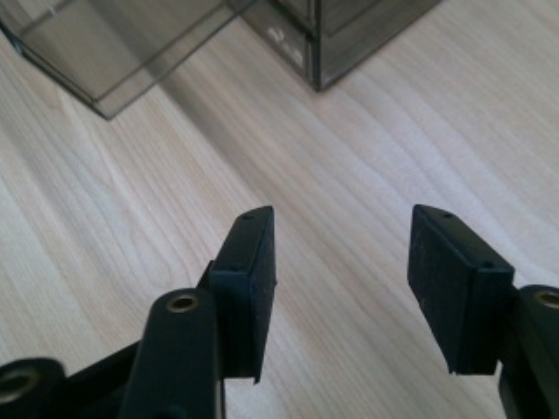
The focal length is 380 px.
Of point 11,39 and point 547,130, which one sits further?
point 547,130

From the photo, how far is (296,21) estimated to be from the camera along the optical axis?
148mm

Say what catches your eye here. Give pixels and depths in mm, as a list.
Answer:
- box [203, 35]: 115 mm

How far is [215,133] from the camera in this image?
0.182 m

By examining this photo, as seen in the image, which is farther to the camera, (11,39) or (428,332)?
(428,332)

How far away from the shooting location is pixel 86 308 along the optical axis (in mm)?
166

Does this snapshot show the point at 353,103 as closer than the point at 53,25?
No

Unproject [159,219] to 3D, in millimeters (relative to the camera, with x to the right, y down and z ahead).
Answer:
(-53, 4, 174)

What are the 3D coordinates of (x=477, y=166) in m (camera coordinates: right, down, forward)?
(0.089, -0.019, 0.164)

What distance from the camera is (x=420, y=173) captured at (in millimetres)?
166

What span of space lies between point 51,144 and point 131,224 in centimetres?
5.9

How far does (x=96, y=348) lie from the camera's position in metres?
0.161

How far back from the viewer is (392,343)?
0.149 meters

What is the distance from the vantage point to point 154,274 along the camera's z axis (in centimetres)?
16.7

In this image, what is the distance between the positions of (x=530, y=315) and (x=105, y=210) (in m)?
0.168

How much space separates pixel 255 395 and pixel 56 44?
0.132 m

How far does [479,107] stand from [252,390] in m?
0.160

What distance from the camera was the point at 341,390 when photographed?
0.481 ft
